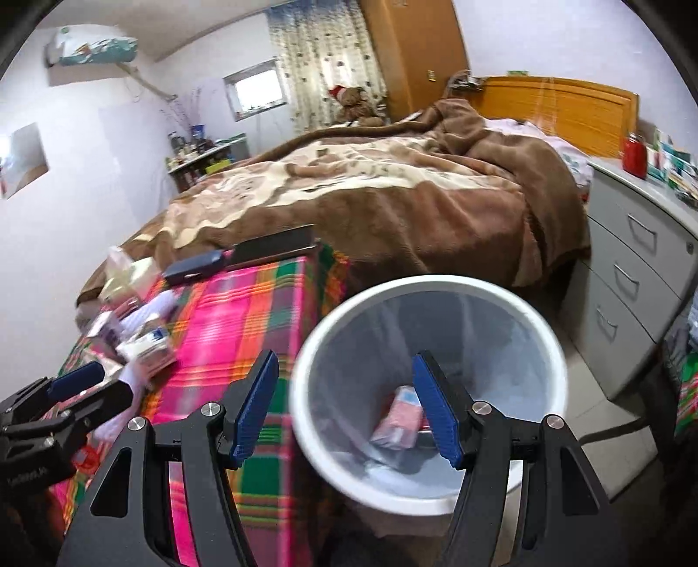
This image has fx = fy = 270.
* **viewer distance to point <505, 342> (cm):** 24.5
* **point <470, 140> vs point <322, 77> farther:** point <322, 77>
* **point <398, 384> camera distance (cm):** 33.4
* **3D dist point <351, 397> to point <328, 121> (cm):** 259.8
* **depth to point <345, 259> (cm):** 48.2
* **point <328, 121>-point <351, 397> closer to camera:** point <351, 397>
